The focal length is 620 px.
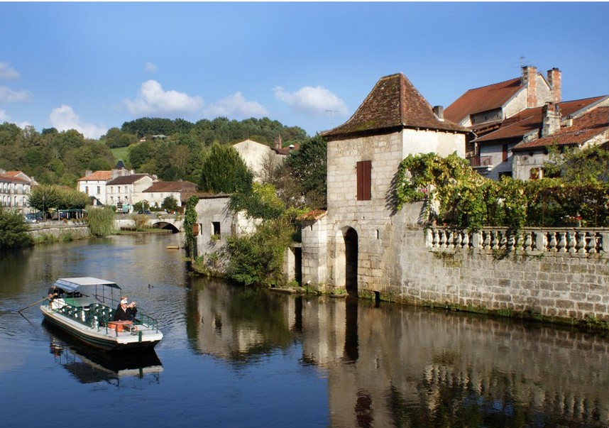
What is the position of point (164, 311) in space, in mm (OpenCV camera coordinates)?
(-5284, 3693, 23331)

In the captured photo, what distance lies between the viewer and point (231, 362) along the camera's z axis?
16592 millimetres

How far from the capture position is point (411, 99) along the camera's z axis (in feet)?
79.0

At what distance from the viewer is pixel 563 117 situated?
1555 inches

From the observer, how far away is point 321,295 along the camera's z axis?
25.4 m

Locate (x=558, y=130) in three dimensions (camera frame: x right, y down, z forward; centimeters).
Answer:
(1457, -475, 3588)

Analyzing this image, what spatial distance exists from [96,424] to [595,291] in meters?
13.7

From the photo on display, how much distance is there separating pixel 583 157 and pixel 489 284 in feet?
35.9

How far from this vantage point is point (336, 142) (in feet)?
81.7

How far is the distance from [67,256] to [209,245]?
1593 centimetres

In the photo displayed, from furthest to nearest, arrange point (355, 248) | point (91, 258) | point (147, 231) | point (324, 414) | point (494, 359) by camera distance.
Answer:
point (147, 231) → point (91, 258) → point (355, 248) → point (494, 359) → point (324, 414)

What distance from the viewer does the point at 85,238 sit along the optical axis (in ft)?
209

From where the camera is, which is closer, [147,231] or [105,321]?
[105,321]

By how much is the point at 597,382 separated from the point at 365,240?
11238 millimetres

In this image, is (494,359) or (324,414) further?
(494,359)

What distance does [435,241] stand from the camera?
21971mm

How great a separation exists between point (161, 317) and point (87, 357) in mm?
5037

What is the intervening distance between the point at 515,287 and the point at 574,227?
99.6 inches

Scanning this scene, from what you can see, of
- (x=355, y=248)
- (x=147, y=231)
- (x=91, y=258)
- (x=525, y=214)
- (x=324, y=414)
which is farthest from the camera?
(x=147, y=231)

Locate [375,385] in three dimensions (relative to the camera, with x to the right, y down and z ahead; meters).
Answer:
(1.63, 3.97, 14.32)

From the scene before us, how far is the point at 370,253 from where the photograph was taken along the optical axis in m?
23.8

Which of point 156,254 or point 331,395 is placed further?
point 156,254

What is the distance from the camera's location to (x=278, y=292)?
26912 millimetres
